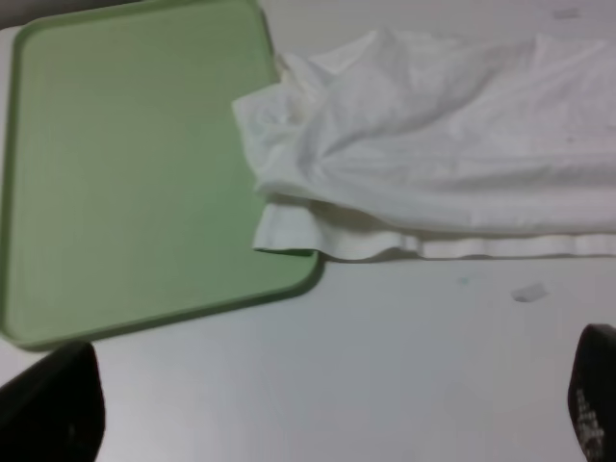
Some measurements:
Depth reading at the pale green tray at pixel <126, 173>? Answer: 514 mm.
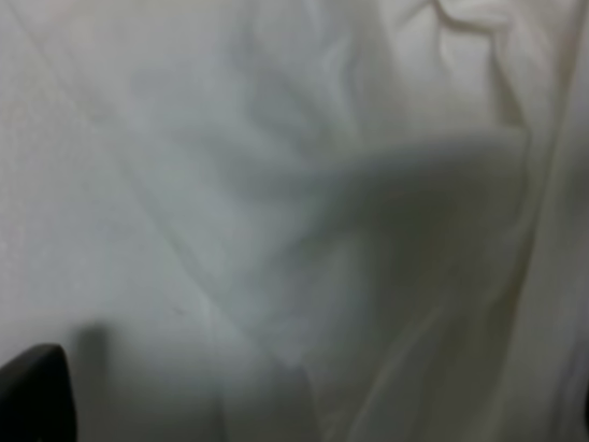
Depth reading at the cloth at pixel <312, 177>? Answer: 140 mm.
